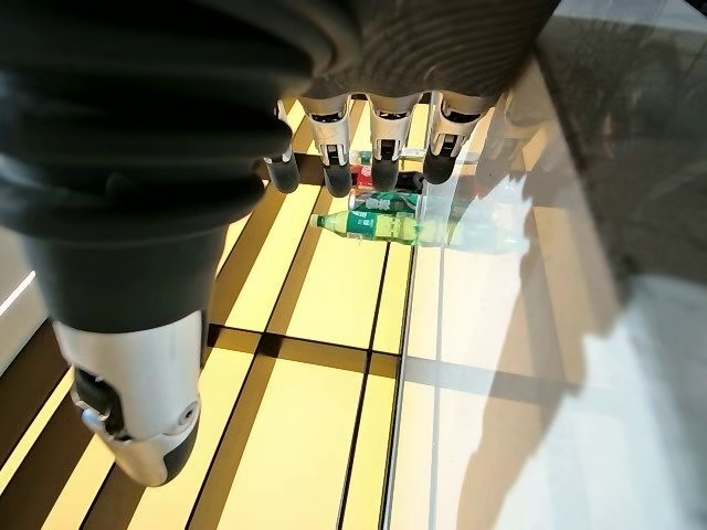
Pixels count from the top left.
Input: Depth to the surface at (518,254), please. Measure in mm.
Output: 119 mm
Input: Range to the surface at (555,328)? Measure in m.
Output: 0.087 m
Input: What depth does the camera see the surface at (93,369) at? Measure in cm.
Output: 6.5 cm
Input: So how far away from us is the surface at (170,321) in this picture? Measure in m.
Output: 0.065 m
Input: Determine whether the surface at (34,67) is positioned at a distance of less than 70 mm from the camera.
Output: yes
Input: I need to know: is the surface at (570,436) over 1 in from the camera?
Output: yes
